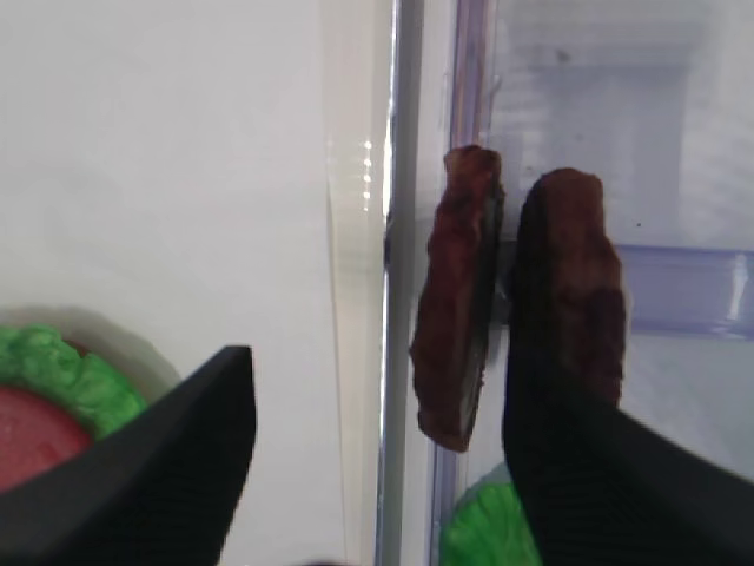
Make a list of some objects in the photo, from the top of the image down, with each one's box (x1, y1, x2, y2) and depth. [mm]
clear plastic container: [432, 0, 754, 531]; 210 mm
green lettuce: [0, 325, 146, 440]; 229 mm
red tomato: [0, 387, 92, 491]; 223 mm
green lettuce: [439, 483, 542, 566]; 235 mm

